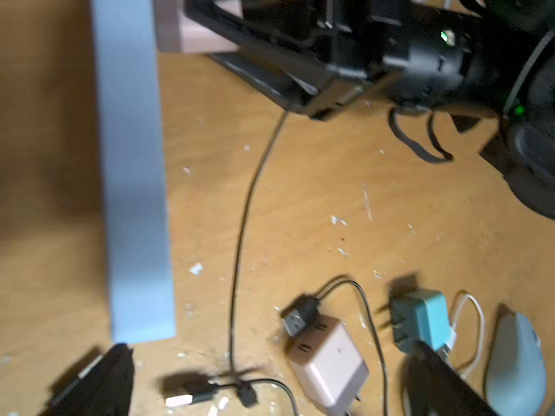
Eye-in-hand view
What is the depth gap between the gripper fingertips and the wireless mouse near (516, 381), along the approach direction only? About 5.7 inches
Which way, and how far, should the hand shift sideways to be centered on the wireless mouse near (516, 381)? 9.9 inches right
